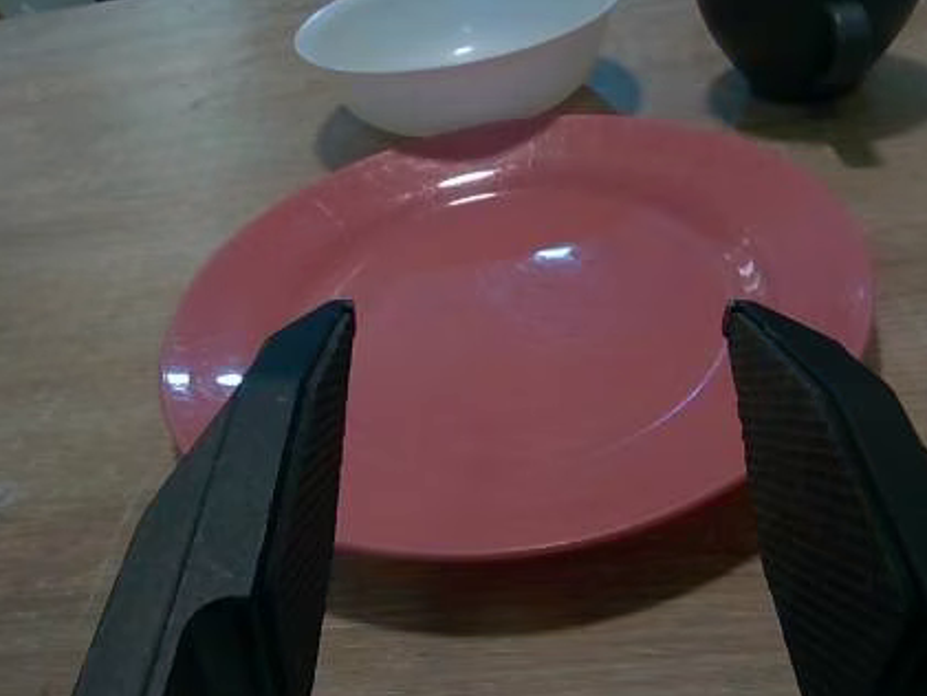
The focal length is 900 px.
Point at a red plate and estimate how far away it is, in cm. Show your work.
Location: (529, 324)
Endpoints: (164, 410), (871, 274)
Apparent size = √((871 - 164)² + (410 - 274)²) = 720 px
True size ≈ 20.3 cm
Depth = focal length × true size / apparent size = 900 × 20.3 / 720 = 25.4 cm
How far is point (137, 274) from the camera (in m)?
0.360
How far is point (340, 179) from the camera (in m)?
0.358
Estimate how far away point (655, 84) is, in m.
0.419
